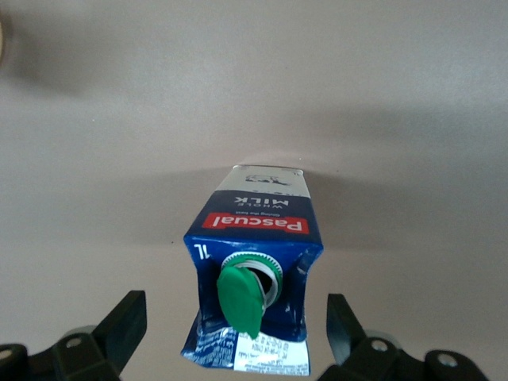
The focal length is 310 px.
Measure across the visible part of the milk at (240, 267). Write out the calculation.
Physical size ≈ 5.7 cm
Edges: (194, 264), (308, 272)
Size in the image = √((308 − 194)² + (272 − 264)²) = 114 px
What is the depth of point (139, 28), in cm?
30.1
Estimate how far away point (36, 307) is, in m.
0.407
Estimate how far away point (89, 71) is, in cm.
31.6
